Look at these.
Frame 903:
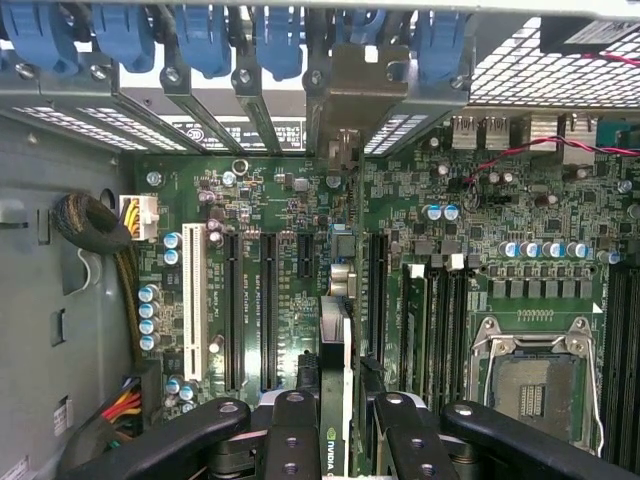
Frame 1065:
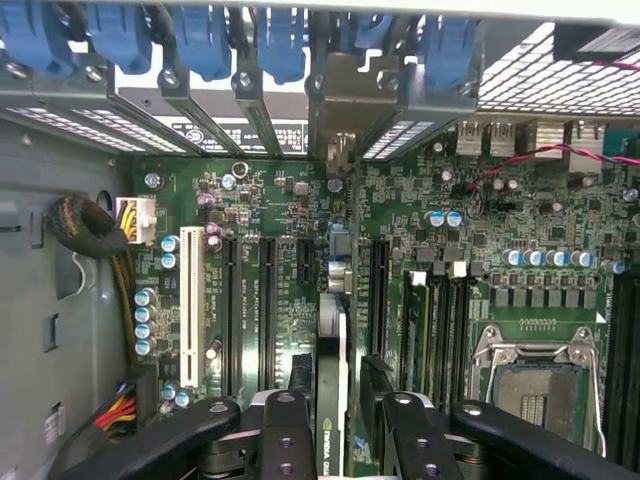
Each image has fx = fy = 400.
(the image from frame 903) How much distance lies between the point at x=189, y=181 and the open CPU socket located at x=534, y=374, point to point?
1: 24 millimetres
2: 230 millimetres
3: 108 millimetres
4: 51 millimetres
2

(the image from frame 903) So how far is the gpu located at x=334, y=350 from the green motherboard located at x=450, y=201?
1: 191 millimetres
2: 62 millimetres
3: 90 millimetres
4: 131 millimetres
4

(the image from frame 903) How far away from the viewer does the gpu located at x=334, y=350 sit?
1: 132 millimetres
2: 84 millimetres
1

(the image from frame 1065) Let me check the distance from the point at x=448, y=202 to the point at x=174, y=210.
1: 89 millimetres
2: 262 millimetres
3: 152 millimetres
3

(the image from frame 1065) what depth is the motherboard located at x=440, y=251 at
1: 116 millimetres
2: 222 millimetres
2

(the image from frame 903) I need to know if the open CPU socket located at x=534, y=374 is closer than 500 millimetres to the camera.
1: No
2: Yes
2

